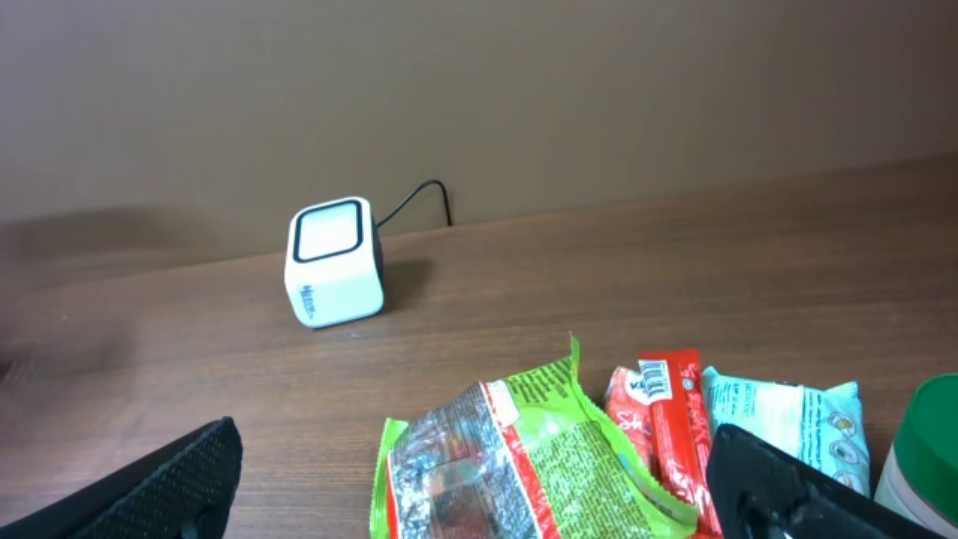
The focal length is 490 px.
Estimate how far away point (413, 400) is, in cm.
36.4
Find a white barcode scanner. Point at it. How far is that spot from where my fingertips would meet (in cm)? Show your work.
Where the fingertips would meet: at (473, 446), depth ≈ 9.5 cm
White barcode scanner: at (334, 252), depth ≈ 47.3 cm
Forward = object depth - fingertip depth = 47.3 - 9.5 = 37.8 cm
Right of the fingertips ≈ -13.6 cm
Down from the fingertips ≈ -5.0 cm
Distance = √(forward² + right² + down²) = √(37.8² + (-13.6)² + (-5.0)²) = 40.5 cm
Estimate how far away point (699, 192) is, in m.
0.573
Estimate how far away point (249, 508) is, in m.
0.308
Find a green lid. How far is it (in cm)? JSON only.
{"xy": [925, 440], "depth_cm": 16.4}
